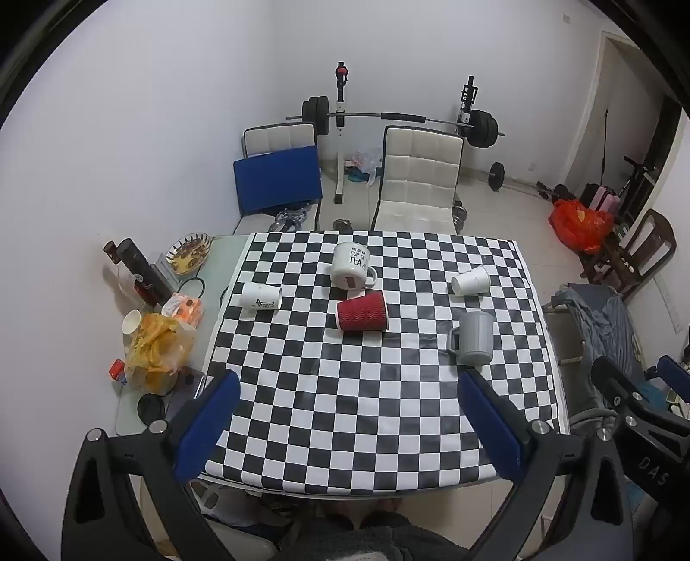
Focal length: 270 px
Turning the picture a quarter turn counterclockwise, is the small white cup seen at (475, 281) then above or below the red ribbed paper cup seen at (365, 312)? above
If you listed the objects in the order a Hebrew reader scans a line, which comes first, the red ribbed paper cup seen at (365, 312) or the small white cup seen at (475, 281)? the small white cup
